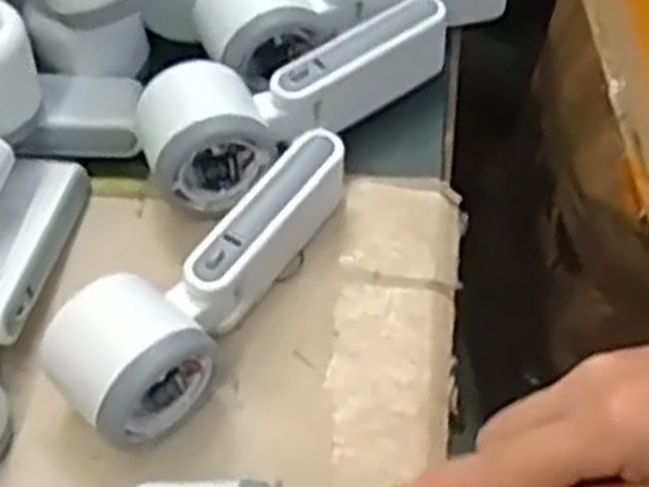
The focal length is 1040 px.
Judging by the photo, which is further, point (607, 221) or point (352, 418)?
point (607, 221)

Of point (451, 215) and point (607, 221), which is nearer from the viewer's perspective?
point (451, 215)

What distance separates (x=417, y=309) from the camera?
46.9 cm

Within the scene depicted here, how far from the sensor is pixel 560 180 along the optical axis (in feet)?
2.818

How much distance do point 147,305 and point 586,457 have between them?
19.8 cm

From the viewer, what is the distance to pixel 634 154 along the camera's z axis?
30.56 inches

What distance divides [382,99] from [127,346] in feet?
0.622

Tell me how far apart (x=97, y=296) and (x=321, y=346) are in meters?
0.102

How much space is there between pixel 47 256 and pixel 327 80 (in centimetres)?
15.7

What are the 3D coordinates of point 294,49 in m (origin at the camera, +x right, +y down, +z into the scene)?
(-0.015, -0.098, 0.521)

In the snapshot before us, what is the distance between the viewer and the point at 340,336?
0.470 metres

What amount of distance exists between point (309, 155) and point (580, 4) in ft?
1.465

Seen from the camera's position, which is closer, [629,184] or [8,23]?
[8,23]

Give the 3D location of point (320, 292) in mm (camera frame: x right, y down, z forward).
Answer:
(-2, 23, 485)

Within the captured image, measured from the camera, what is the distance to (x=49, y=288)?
48.4cm

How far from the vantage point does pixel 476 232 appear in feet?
3.414

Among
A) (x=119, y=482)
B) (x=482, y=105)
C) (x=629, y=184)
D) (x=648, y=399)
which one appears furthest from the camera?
(x=482, y=105)

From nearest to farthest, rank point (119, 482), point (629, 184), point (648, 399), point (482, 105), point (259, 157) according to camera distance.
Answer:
point (648, 399) → point (119, 482) → point (259, 157) → point (629, 184) → point (482, 105)

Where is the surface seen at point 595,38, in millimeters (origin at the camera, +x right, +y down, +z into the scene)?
(217, -164, 827)

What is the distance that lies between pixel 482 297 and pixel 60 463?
0.652 meters

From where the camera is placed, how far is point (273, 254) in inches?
19.14

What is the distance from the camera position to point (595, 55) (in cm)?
81.9

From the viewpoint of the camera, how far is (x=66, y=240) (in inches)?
19.93
